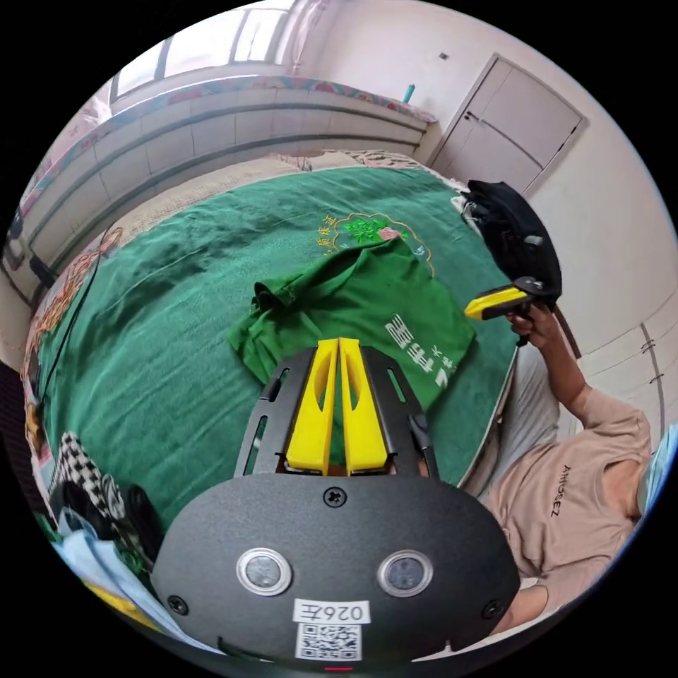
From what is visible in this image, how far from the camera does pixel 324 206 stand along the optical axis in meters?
0.47

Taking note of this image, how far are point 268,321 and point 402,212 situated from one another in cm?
59.5

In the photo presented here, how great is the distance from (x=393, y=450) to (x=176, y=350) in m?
0.36

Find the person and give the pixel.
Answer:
(578, 487)

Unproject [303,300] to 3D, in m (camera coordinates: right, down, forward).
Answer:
(-0.061, -0.075, 0.316)

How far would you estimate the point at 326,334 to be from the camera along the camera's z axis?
1.026 feet

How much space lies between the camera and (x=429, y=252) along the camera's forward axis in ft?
1.69

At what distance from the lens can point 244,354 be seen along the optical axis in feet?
0.90

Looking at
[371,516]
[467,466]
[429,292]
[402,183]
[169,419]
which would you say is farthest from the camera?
[402,183]

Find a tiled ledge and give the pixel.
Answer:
[233,127]

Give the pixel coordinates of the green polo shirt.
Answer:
[353,304]

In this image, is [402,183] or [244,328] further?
[402,183]

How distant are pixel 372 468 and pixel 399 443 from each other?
0.044 feet

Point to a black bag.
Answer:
(512,226)

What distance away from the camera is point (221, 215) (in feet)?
1.20

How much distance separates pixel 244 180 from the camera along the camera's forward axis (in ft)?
1.52

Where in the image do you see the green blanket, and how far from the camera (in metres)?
[176, 296], 0.302 metres

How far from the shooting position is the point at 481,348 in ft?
1.43

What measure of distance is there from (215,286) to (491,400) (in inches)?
25.85

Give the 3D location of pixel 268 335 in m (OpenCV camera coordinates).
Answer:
(-0.101, -0.015, 0.266)

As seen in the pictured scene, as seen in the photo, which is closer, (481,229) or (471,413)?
(471,413)

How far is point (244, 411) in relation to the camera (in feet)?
0.87
